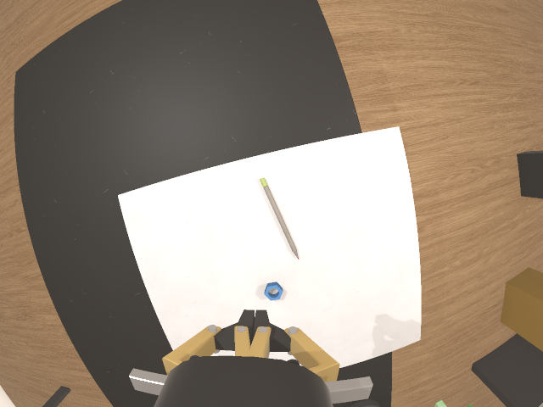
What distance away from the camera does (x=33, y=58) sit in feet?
1.144

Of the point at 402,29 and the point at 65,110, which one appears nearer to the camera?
the point at 65,110

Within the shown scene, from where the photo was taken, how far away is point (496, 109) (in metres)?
1.153

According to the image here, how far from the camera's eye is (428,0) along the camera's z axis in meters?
1.078

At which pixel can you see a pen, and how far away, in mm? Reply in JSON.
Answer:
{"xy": [279, 216], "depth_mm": 379}

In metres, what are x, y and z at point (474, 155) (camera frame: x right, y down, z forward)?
(1.220, -0.288, 1.187)

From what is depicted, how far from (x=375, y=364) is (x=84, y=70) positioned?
0.820 m

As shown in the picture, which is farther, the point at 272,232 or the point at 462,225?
the point at 462,225

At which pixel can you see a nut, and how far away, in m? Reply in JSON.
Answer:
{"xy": [276, 295], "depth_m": 0.393}

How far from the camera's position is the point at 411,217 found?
0.388 meters

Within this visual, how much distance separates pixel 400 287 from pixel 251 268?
264 millimetres

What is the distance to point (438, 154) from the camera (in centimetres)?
118.9

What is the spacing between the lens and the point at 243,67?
36.3 centimetres

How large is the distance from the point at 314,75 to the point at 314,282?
0.332m

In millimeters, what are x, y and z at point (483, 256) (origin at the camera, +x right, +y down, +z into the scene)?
(1383, 346, 1254)

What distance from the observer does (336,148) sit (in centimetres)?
37.6

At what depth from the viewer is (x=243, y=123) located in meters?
0.373

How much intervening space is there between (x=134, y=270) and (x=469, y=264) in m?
1.748
